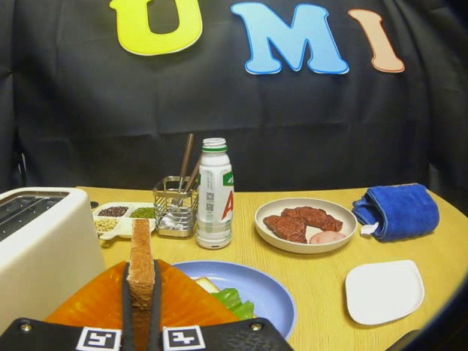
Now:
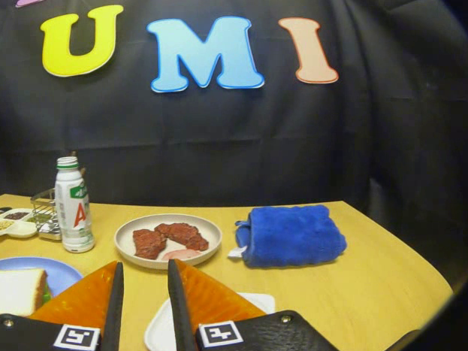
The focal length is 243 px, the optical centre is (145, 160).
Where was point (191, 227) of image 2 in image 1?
[317, 210]
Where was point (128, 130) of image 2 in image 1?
[228, 113]
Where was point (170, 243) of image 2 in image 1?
[307, 227]
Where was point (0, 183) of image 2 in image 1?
[69, 174]
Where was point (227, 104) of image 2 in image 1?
[318, 89]
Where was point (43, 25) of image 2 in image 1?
[113, 3]
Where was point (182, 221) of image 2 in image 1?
[305, 204]
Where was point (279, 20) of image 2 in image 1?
[349, 11]
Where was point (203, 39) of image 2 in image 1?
[288, 24]
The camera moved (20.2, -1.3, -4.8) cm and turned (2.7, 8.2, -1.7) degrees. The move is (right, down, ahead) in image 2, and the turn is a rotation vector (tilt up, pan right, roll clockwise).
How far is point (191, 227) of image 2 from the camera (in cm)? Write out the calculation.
Match in image 1: (317, 210)
Lens distortion: too large to triangulate
Depth ≈ 50.0 cm
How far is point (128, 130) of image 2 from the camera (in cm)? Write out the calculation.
Match in image 1: (228, 113)
Lens distortion: too large to triangulate
Depth ≈ 75.9 cm
